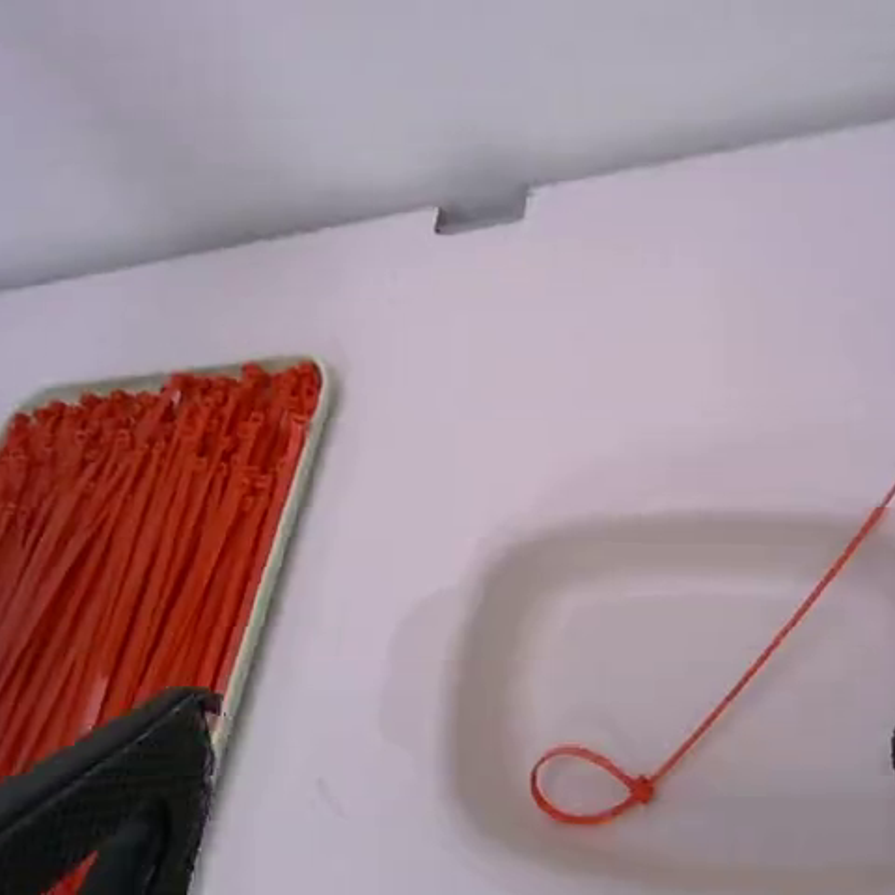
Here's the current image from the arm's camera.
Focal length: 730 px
Measured against the claw, the thin red strap seen at [640, 787] lies right.
The forward offset of the thin red strap seen at [640, 787] from the gripper's fingertips along the approach axis is 4.9 in.
To bring the jaws onto the thin red strap seen at [640, 787] vertically in the wrist view, the gripper should travel 6.3 in down.
